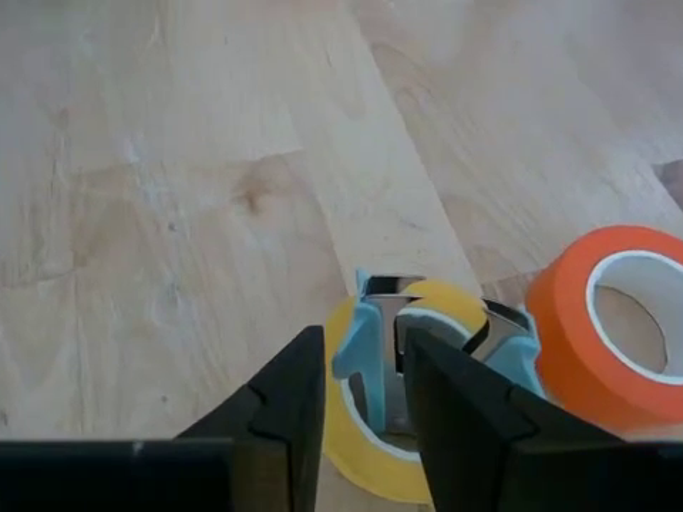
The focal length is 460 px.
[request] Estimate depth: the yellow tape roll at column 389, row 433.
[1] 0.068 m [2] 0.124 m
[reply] 2
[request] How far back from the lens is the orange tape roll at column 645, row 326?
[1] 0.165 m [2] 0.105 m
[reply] 1
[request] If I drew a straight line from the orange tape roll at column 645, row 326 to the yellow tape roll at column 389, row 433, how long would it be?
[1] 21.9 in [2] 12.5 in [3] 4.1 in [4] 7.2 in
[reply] 3
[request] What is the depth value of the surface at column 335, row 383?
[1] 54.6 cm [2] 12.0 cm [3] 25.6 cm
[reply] 2
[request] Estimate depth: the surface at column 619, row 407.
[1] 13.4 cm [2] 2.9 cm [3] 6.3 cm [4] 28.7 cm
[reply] 1
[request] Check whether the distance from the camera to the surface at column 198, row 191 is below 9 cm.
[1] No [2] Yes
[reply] 1
